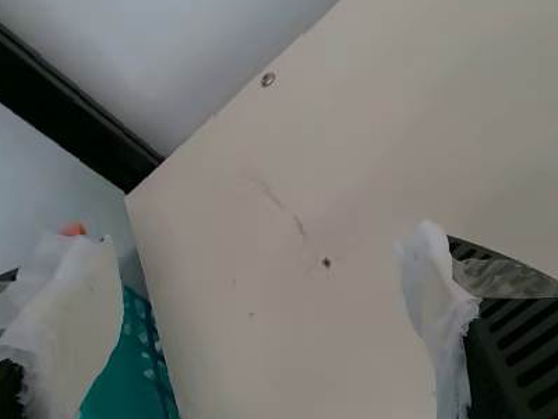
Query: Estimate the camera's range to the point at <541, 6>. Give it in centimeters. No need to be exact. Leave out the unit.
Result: 34
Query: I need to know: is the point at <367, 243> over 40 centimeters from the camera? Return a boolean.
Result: False
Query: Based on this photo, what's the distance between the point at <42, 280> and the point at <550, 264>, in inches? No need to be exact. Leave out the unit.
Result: 9
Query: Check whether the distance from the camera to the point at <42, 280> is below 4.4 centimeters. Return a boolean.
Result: False
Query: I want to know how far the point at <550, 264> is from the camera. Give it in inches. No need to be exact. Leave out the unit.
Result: 10
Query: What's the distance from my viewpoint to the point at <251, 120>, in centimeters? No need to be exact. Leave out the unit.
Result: 45
